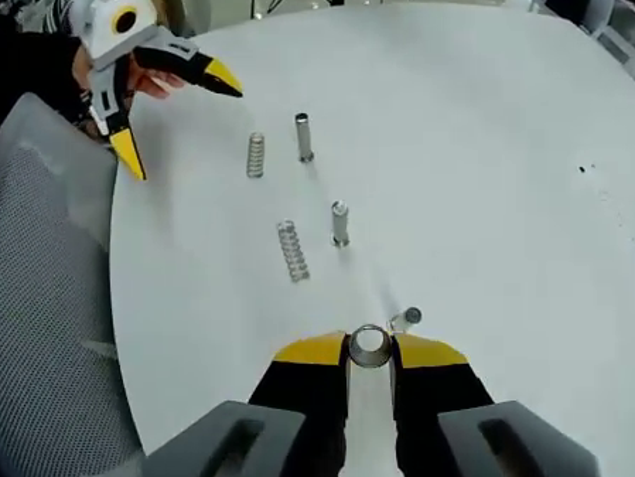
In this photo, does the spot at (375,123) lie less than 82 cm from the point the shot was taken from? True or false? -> true
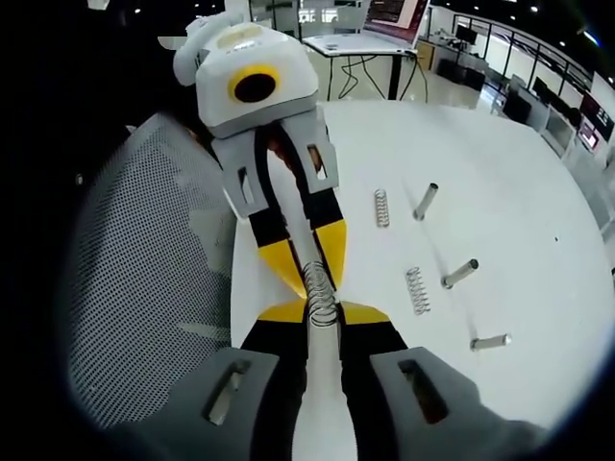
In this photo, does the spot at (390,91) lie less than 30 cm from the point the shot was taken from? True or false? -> false
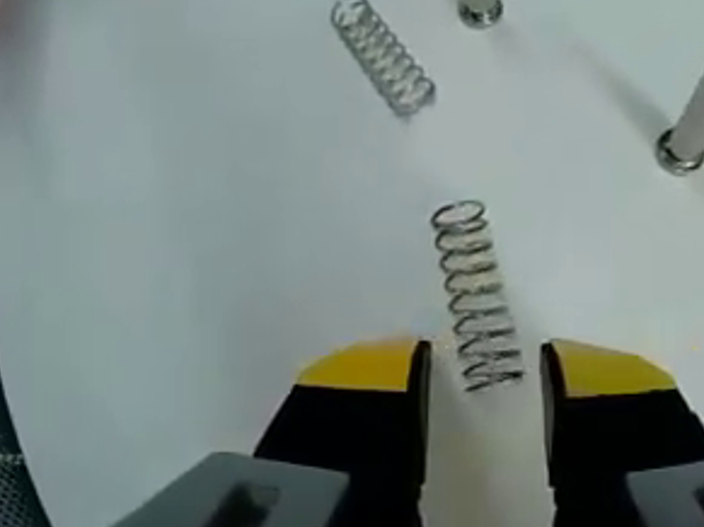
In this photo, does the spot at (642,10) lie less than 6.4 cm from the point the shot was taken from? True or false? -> false
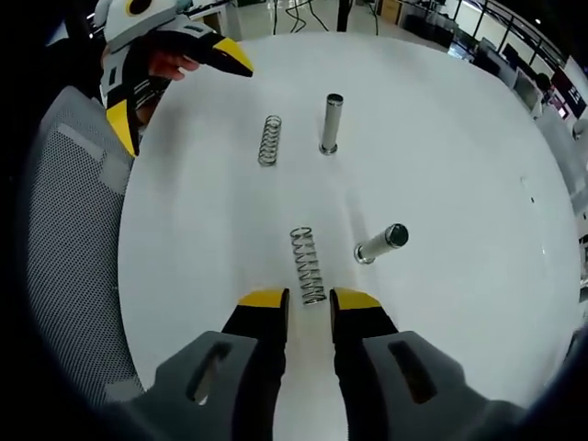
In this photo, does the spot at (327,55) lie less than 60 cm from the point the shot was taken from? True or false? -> true
